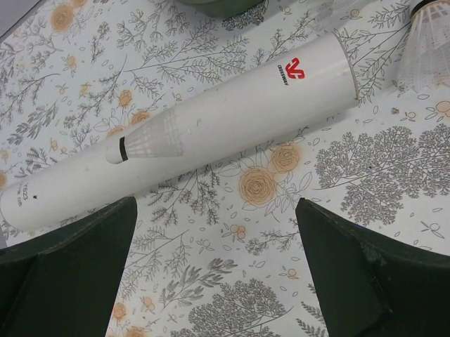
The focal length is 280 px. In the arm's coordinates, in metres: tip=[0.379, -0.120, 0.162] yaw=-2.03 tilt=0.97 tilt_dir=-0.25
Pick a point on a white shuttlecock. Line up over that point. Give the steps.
White shuttlecock: at (155, 140)
Going straight down, the gripper lands at: (259, 195)
Gap right in the image ≈ -0.085 m
Gap up in the image ≈ 0.053 m
Image right, in the arm's axes = (cos(yaw), sin(yaw)) = (cos(-2.03), sin(-2.03)) = (-0.443, -0.896)
Image up, in the arm's axes = (-sin(yaw), cos(yaw)) = (0.896, -0.443)
Move = gap right × image right + gap up × image up = -0.085 × (-0.443, -0.896) + 0.053 × (0.896, -0.443) = (0.085, 0.053) m
New position = tip + move = (0.379, -0.120) + (0.085, 0.053) = (0.464, -0.067) m
Length of the move = √(0.085² + 0.053²) = 0.100 m
Lined up before the move (within 0.02 m)? 0.100 ≥ 0.02, so no
